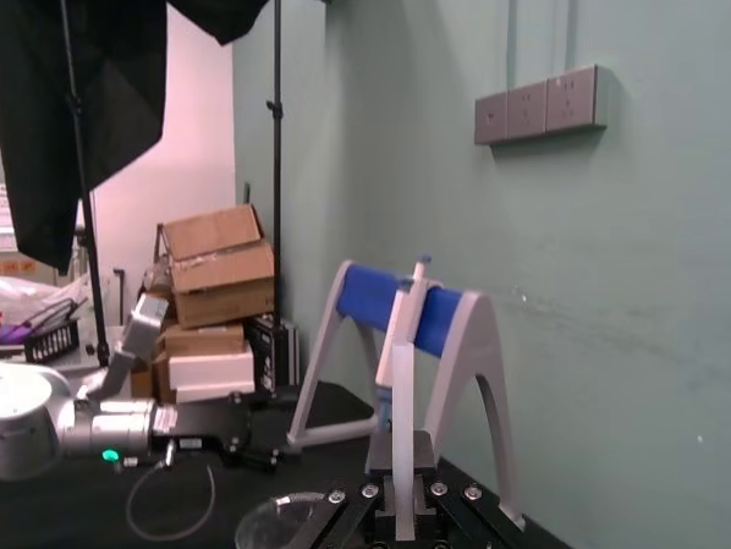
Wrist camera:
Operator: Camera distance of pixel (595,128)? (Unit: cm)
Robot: Around 74.1cm.
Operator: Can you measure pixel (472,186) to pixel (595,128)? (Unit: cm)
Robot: About 29.1cm apart.
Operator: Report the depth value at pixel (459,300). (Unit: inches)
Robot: 19.0in.
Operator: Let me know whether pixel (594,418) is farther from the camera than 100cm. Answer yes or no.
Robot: no
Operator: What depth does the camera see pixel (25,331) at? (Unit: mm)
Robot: Roughly 1196mm.
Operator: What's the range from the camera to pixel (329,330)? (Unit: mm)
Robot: Roughly 693mm.
